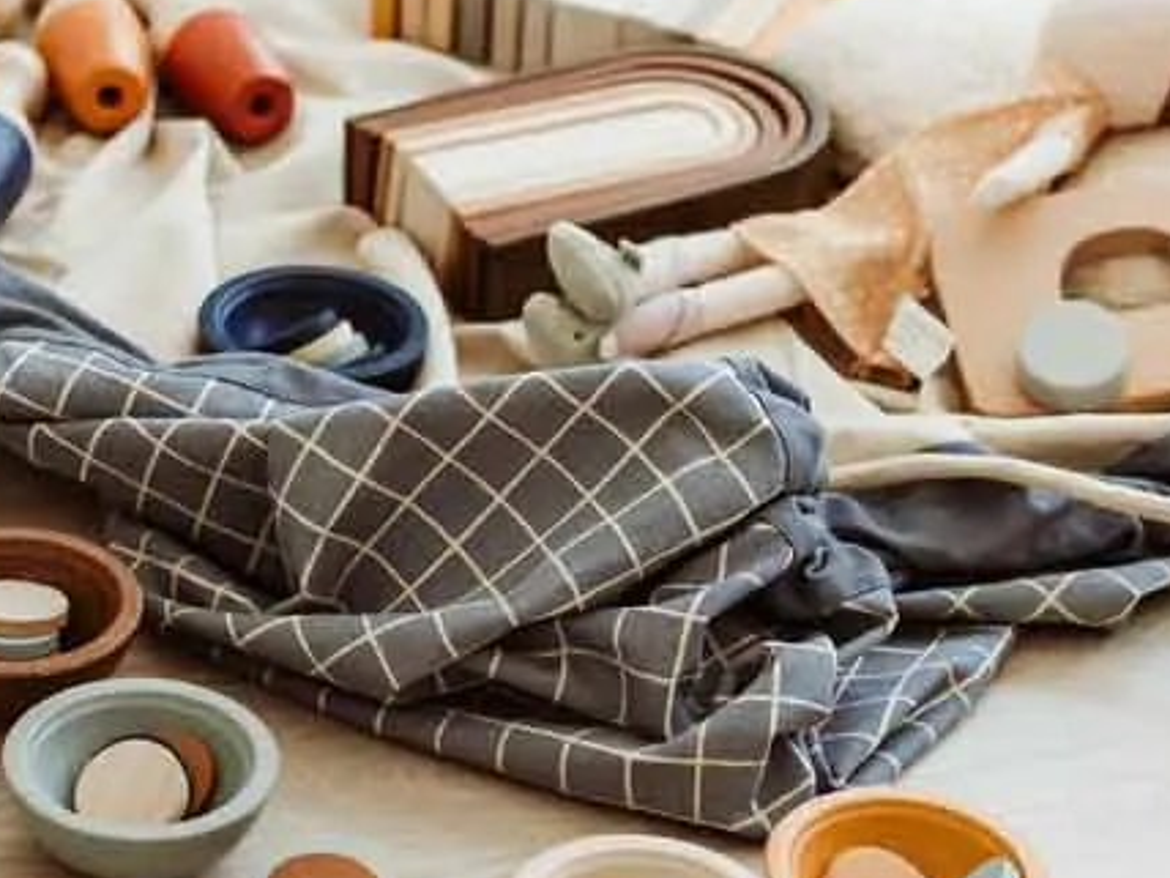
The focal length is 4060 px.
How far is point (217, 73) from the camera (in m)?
1.999
